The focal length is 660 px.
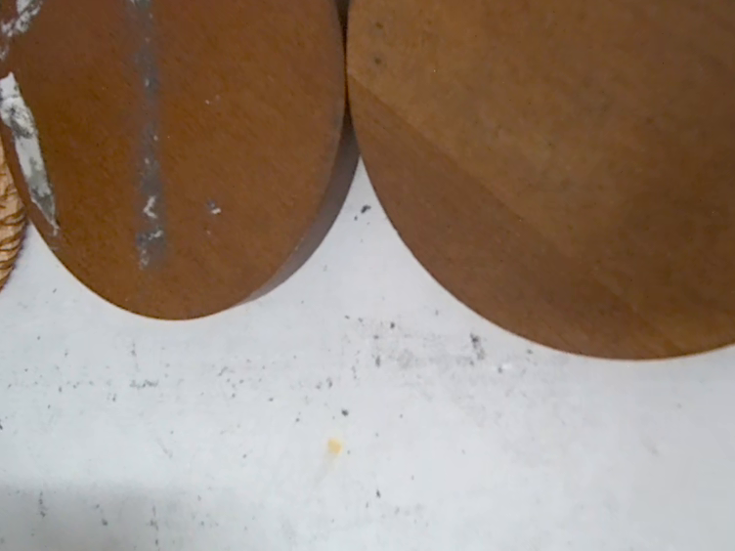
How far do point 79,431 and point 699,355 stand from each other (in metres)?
0.18

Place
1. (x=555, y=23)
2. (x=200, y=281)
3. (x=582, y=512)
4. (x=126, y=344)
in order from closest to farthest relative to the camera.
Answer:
(x=555, y=23)
(x=582, y=512)
(x=200, y=281)
(x=126, y=344)

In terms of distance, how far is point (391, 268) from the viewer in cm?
15.5

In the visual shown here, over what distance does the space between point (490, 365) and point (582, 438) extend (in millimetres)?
24

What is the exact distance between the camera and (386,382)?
160mm

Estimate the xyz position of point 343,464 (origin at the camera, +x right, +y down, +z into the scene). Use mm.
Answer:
(-6, 45, 169)

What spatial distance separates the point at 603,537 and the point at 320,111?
0.11m

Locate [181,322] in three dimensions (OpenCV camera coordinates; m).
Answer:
(-0.051, 0.013, 0.185)

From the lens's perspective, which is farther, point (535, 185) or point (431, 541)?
point (431, 541)

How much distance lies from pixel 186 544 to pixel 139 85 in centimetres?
12.2

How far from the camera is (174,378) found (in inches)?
7.44

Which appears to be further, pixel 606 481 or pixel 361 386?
pixel 361 386

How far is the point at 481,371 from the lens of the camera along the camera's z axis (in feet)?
0.49

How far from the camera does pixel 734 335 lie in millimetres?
116

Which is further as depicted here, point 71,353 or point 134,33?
point 71,353

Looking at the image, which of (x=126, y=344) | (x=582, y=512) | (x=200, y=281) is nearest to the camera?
(x=582, y=512)

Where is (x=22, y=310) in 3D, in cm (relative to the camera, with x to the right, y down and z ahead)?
(-10.8, 1.0, 21.2)

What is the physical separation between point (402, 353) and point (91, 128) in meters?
0.10

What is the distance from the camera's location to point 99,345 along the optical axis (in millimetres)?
200

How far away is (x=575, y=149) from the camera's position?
12.3 centimetres

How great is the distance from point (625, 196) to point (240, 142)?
0.09 m

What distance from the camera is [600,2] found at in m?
0.12

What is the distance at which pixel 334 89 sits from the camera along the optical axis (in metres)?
0.14
